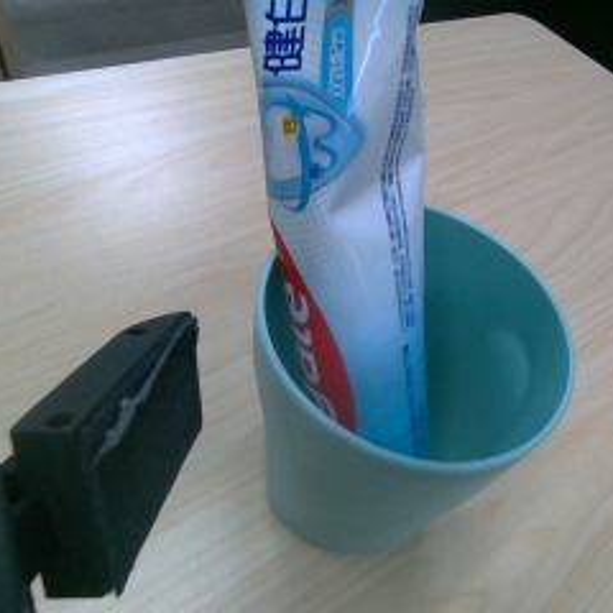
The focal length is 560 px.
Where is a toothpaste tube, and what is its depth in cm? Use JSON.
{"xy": [333, 44], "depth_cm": 11.9}
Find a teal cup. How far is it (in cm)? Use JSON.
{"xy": [356, 494], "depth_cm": 14.2}
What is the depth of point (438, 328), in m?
0.204
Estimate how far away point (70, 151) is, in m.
0.296
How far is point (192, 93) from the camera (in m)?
0.352
